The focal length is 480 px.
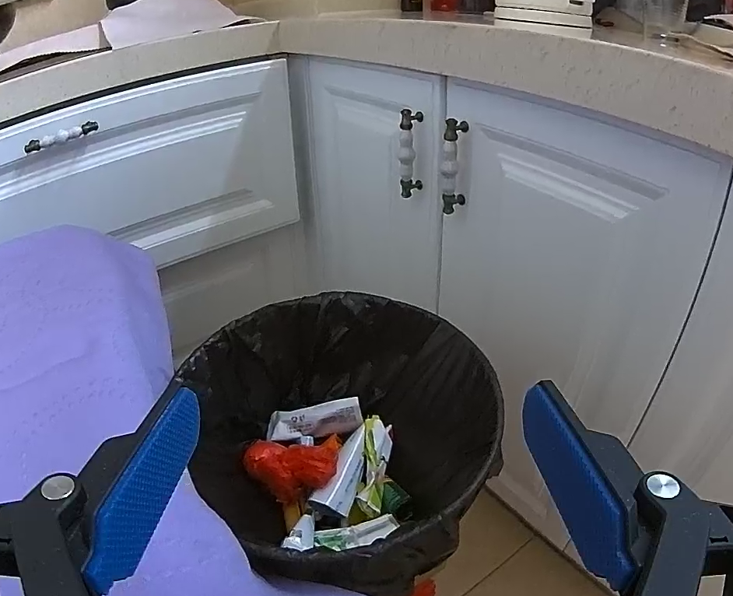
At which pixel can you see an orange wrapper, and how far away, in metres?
[284, 466], 0.388 metres

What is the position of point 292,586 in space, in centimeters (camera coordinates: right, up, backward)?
(-4.6, -18.6, -26.6)

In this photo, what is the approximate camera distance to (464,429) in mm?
366

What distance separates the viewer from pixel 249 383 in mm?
457

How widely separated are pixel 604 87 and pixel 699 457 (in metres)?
0.372

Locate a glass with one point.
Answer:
[665,7]

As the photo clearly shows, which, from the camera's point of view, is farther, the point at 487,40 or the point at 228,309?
the point at 228,309

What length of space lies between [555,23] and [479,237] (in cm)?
31.9

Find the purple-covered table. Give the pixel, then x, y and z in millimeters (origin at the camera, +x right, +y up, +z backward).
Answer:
[35,338], at (-251, -35, -302)

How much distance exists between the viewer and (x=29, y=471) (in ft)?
0.677

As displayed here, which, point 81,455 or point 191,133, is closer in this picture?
point 81,455

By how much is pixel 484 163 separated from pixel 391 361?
0.244m

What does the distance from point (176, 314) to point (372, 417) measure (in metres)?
0.596

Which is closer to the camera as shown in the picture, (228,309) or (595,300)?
(595,300)

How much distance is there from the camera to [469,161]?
532 mm

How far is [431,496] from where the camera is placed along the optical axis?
14.47 inches

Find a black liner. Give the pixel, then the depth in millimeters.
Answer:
(346, 338), 476 millimeters

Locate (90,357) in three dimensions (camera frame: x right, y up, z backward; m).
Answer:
(-0.185, -0.043, -0.284)

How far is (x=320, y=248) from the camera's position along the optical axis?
36.86 inches

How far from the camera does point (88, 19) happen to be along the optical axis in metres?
0.928

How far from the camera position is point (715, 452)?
1.208 feet
